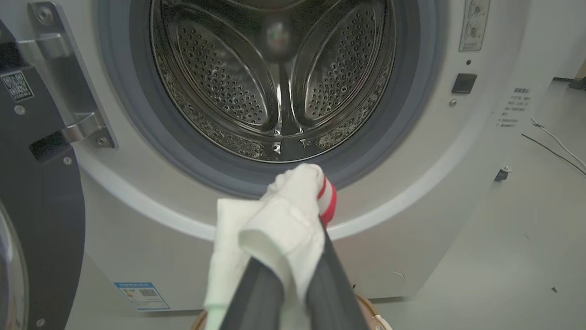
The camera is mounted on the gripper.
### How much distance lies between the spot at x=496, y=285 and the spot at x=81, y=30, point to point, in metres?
Roughly 0.850 metres.

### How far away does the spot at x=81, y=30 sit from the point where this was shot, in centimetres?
Roughly 20.1 centimetres.

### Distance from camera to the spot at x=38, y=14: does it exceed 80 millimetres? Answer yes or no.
Yes.

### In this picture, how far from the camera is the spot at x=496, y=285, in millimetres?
Roughly 540 millimetres.

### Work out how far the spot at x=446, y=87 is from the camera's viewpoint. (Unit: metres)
Roughly 0.247 metres.

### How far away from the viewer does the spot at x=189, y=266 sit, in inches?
Roughly 14.9 inches.

